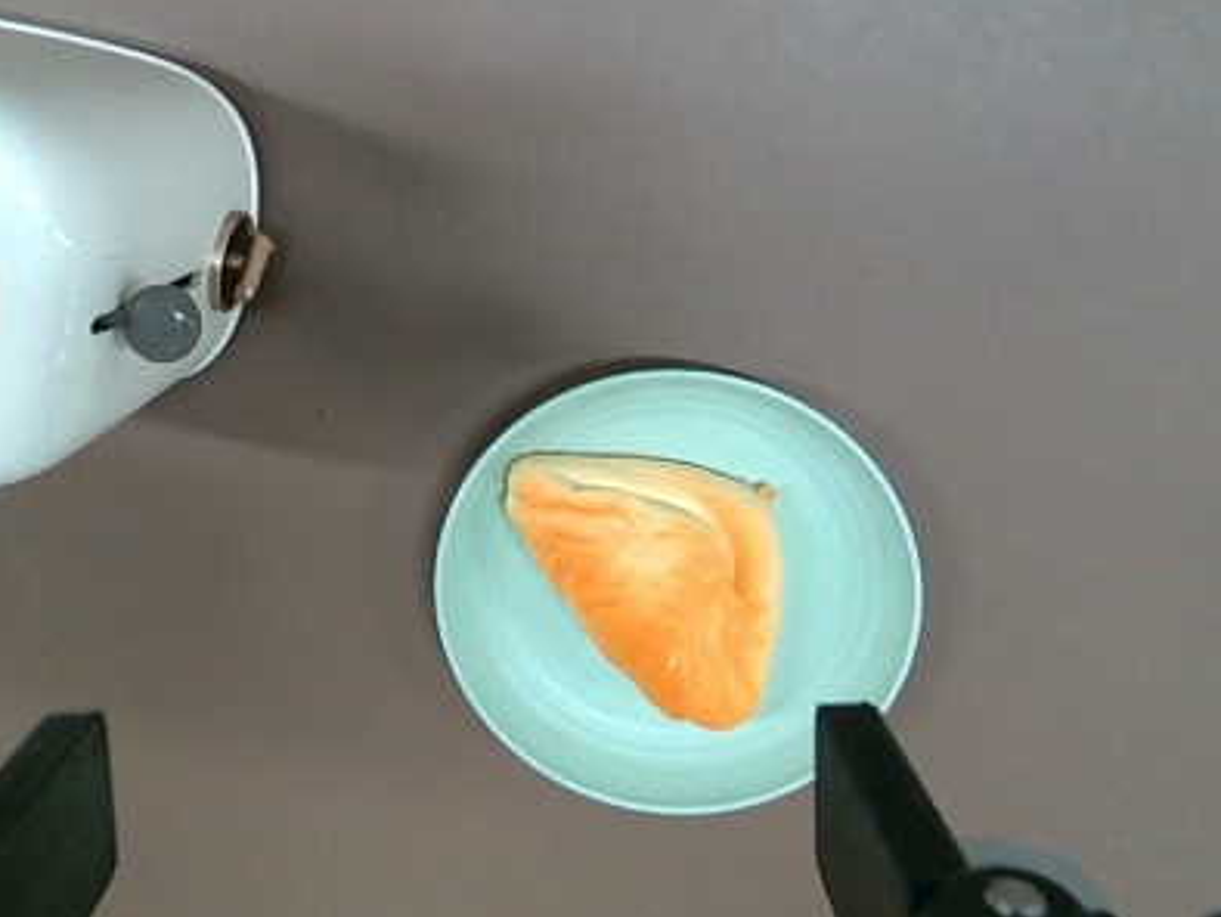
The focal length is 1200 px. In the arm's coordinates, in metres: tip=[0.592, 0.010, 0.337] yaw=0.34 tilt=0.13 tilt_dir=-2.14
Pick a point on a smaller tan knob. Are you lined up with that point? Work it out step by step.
Smaller tan knob: pixel (243, 264)
Where the gripper would land: (614, 245)
Gap right in the picture: about -0.138 m
Gap up in the picture: about 0.001 m
Picture right, in the arm's axes = (cos(yaw), sin(yaw)) = (cos(0.34), sin(0.34)) = (0.943, 0.333)
Picture up, in the arm's axes = (-sin(yaw), cos(yaw)) = (-0.333, 0.943)
Move = gap right * picture right + gap up * picture up = -0.138 * (0.943, 0.333) + 0.001 * (-0.333, 0.943) = (-0.130, -0.045) m
Target = tip + move = (0.592, 0.010) + (-0.130, -0.045) = (0.462, -0.035) m
Distance to move = sqrt((-0.130)^2 + (-0.045)^2) = 0.138 m
Lined up (within 0.02 m)? 0.138 >= 0.02, so no
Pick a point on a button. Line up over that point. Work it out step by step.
Button: pixel (162, 323)
Where the gripper would land: (614, 245)
Gap right in the picture: about -0.126 m
Gap up in the picture: about 0.003 m
Picture right, in the arm's axes = (cos(yaw), sin(yaw)) = (cos(0.34), sin(0.34)) = (0.943, 0.333)
Picture up, in the arm's axes = (-sin(yaw), cos(yaw)) = (-0.333, 0.943)
Move = gap right * picture right + gap up * picture up = -0.126 * (0.943, 0.333) + 0.003 * (-0.333, 0.943) = (-0.120, -0.039) m
Target = tip + move = (0.592, 0.010) + (-0.120, -0.039) = (0.472, -0.029) m
Distance to move = sqrt((-0.120)^2 + (-0.039)^2) = 0.126 m
Lined up before moving (within 0.02 m)? 0.126 >= 0.02, so no
